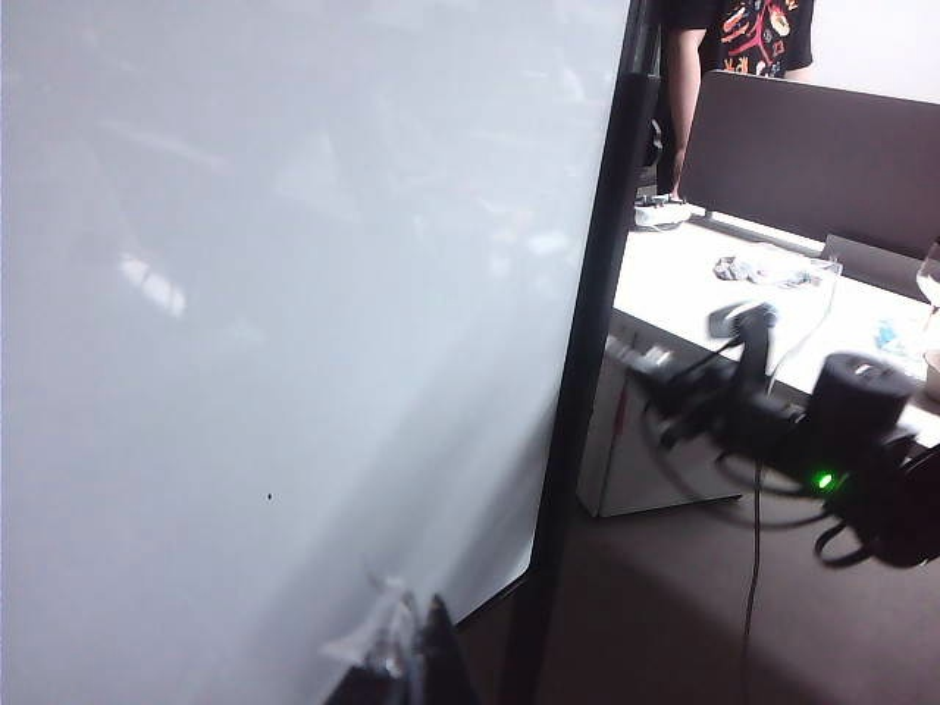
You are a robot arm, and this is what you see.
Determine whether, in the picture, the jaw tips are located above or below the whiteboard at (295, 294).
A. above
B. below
B.
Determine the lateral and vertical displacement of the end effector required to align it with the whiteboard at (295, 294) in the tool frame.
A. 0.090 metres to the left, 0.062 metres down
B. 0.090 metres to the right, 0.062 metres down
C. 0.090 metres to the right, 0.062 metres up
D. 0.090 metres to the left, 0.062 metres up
A.
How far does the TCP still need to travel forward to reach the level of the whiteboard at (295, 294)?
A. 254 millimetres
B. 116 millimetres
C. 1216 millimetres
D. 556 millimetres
A.
